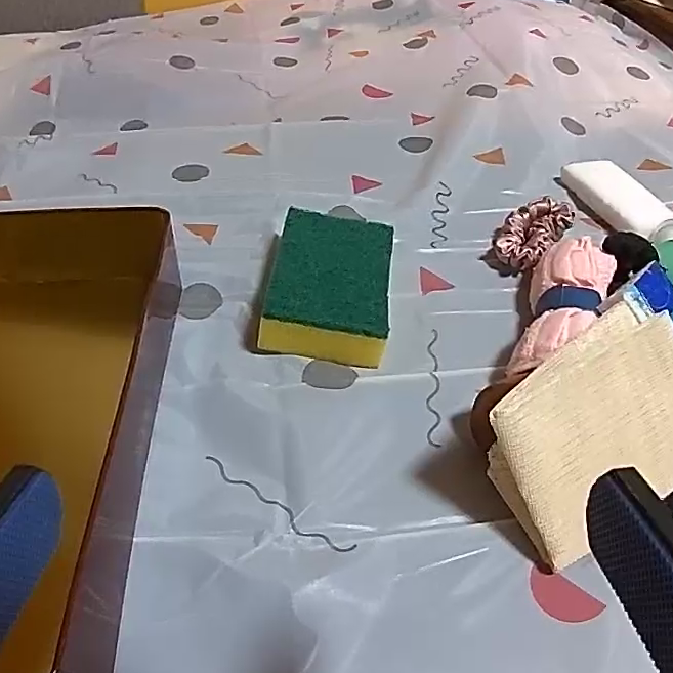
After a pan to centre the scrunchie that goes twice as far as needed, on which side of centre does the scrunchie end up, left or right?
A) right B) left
B
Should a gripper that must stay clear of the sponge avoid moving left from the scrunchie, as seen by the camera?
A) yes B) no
A
